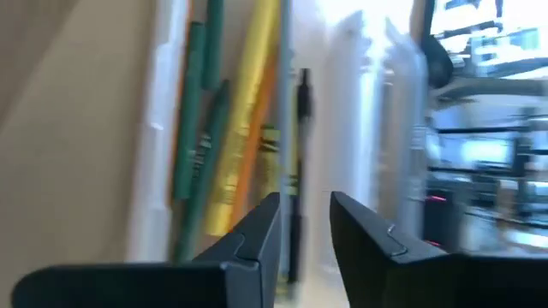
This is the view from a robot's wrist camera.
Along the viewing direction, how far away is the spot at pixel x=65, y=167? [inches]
3.6 inches
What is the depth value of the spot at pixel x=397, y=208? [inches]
11.8 inches
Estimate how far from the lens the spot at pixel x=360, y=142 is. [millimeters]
182 millimeters
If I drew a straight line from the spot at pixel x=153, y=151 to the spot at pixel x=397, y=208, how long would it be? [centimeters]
26.7 centimeters
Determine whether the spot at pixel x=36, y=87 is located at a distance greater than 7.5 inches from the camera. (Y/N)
N
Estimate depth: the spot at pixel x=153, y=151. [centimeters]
10.8 centimeters
